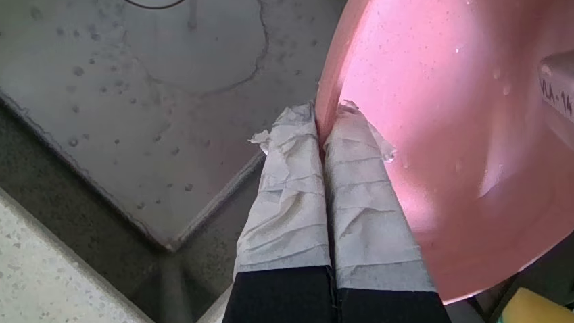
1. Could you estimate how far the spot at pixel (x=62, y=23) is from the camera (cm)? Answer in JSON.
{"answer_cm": 52.0}
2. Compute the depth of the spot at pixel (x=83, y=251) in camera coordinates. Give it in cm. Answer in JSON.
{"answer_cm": 32.8}
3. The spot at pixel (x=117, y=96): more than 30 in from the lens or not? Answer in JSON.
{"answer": false}
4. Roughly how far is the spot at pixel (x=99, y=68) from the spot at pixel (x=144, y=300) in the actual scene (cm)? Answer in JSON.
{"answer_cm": 31.9}
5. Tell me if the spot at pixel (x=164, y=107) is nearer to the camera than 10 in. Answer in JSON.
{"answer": false}
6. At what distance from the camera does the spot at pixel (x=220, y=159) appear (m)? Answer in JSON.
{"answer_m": 0.577}
